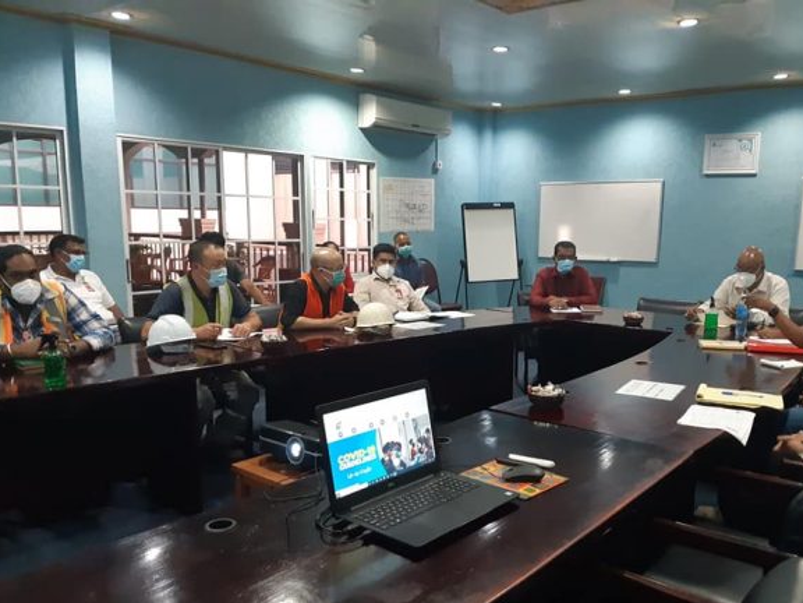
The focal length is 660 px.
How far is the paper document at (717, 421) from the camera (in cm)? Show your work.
Edges: (686, 410), (751, 431)
Actual span ~ 22.5 cm
Span in pixels = sqrt((751 - 686)**2 + (431 - 410)**2) = 68 px
Distance from the camera = focal length * actual span / span in pixels = 660 * 22.5 / 68 = 218.4 cm
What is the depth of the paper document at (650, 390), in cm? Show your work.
Edges: (620, 386), (679, 394)
Actual span ~ 22.9 cm
Span in pixels = sqrt((679 - 620)**2 + (394 - 386)**2) = 60 px
Distance from the camera = focal length * actual span / span in pixels = 660 * 22.9 / 60 = 251.9 cm
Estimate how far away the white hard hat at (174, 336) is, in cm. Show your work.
Edges: (147, 337), (195, 336)
Actual span ~ 21.6 cm
Span in pixels = sqrt((195 - 147)**2 + (337 - 336)**2) = 48 px
Distance from the camera = focal length * actual span / span in pixels = 660 * 21.6 / 48 = 297.0 cm
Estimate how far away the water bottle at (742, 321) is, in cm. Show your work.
Edges: (742, 301), (741, 341)
Actual span ~ 21.9 cm
Span in pixels = sqrt((742 - 741)**2 + (341 - 301)**2) = 40 px
Distance from the camera = focal length * actual span / span in pixels = 660 * 21.9 / 40 = 361.3 cm
